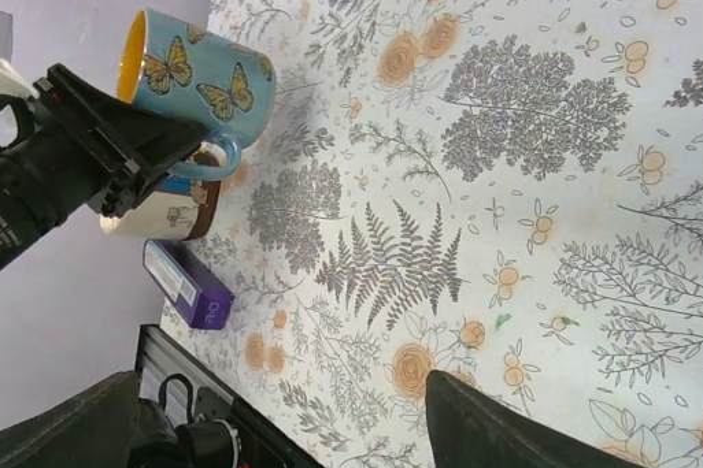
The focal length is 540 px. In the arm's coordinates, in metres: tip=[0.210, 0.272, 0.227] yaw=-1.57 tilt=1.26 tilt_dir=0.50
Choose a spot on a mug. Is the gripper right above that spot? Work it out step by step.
Mug: at (182, 73)
Spot straight below the gripper: (635, 378)
Gap right in the image ≈ -0.236 m
Gap up in the image ≈ 0.228 m
Image right, in the arm's axes = (cos(yaw), sin(yaw)) = (cos(-1.57), sin(-1.57)) = (0.001, -1.000)
Image up, in the arm's axes = (-sin(yaw), cos(yaw)) = (1.000, 0.001)
Move = gap right × image right + gap up × image up = -0.236 × (0.001, -1.000) + 0.228 × (1.000, 0.001) = (0.228, 0.236) m
Goal = tip + move = (0.210, 0.272) + (0.228, 0.236) = (0.438, 0.508) m
Length of the move = √(0.228² + 0.236²) = 0.328 m
Lined up (within 0.02 m)? 0.328 ≥ 0.02, so no
